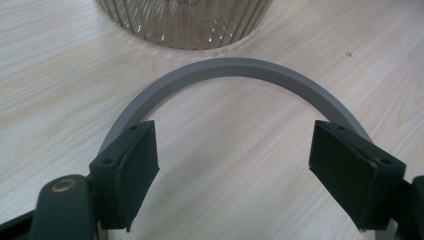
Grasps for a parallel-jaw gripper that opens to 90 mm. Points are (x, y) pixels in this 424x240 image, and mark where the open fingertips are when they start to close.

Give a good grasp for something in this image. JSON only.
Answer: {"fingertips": [[261, 101], [281, 55]]}

